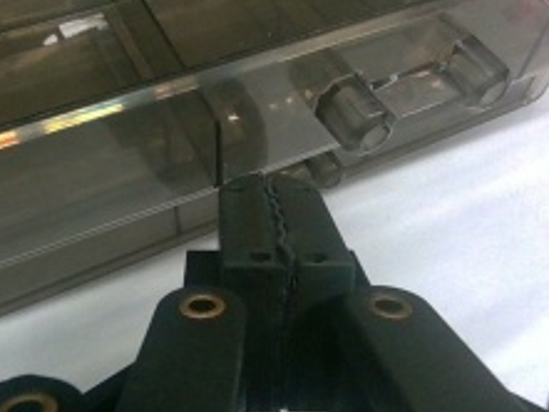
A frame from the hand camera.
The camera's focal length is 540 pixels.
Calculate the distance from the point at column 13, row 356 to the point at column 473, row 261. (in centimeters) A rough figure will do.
Measured point to point, the point at column 13, row 356 and the point at column 473, row 261 are 15cm apart.

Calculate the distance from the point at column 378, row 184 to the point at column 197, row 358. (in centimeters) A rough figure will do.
Measured point to point, the point at column 378, row 184 and the point at column 197, row 358 are 14cm apart.

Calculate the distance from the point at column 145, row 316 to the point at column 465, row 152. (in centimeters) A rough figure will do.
Measured point to point, the point at column 145, row 316 and the point at column 465, row 152 are 13cm apart.

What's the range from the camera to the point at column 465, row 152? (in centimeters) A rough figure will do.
The depth of the point at column 465, row 152 is 21cm.

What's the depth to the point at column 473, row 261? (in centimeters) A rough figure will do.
The point at column 473, row 261 is at a depth of 18cm.

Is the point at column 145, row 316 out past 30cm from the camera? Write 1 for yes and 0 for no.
0

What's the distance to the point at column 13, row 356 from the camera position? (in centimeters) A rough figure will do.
In camera coordinates, the point at column 13, row 356 has a depth of 15cm.

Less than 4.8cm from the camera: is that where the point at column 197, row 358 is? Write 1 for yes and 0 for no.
0

